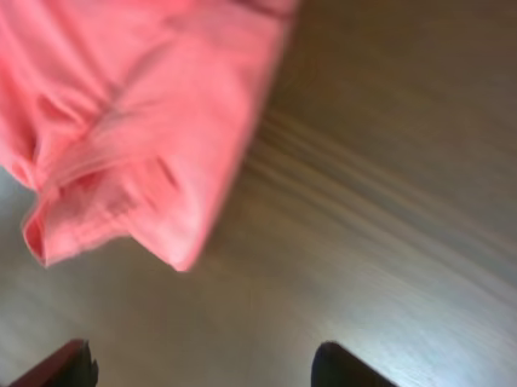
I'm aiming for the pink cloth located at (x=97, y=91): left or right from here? Left
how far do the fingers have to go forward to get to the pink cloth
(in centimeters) 13.7 cm
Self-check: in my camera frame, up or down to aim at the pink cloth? Up
